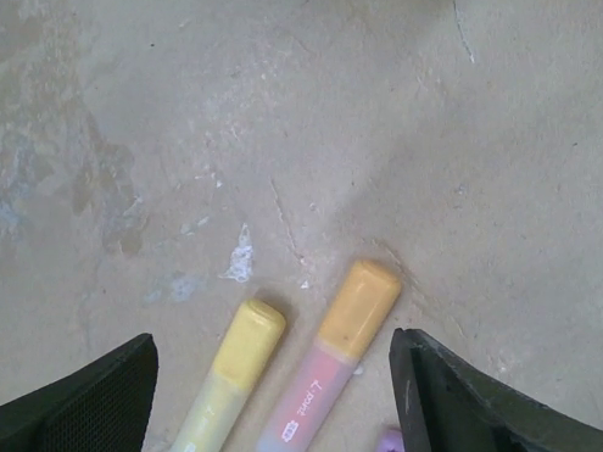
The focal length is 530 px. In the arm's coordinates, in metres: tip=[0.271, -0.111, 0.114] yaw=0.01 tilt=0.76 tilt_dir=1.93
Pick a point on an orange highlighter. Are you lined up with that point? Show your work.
Orange highlighter: pixel (372, 286)
Spot straight below the gripper: (350, 281)
Error right in the picture ~ 0.010 m
Error up in the picture ~ -0.001 m
Picture right, in the arm's axes = (cos(yaw), sin(yaw)) = (cos(0.01), sin(0.01)) = (1.000, 0.010)
Picture up, in the arm's axes = (-sin(yaw), cos(yaw)) = (-0.010, 1.000)
Move = error right * picture right + error up * picture up = 0.010 * (1.000, 0.010) + (-0.001) * (-0.010, 1.000) = (0.010, -0.001) m
Target = tip + move = (0.271, -0.111) + (0.010, -0.001) = (0.281, -0.112) m
Length of the move = sqrt(0.010**2 + (-0.001)**2) = 0.010 m
Lined up (within 0.02 m)? 0.010 < 0.02, so yes
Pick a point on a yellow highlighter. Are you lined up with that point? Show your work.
Yellow highlighter: pixel (257, 325)
Spot straight below the gripper: (350, 281)
Error right in the picture ~ -0.043 m
Error up in the picture ~ -0.024 m
Picture right, in the arm's axes = (cos(yaw), sin(yaw)) = (cos(0.01), sin(0.01)) = (1.000, 0.010)
Picture up, in the arm's axes = (-sin(yaw), cos(yaw)) = (-0.010, 1.000)
Move = error right * picture right + error up * picture up = -0.043 * (1.000, 0.010) + (-0.024) * (-0.010, 1.000) = (-0.043, -0.024) m
Target = tip + move = (0.271, -0.111) + (-0.043, -0.024) = (0.228, -0.135) m
Length of the move = sqrt((-0.043)**2 + (-0.024)**2) = 0.049 m
Lined up (within 0.02 m)? 0.049 >= 0.02, so no
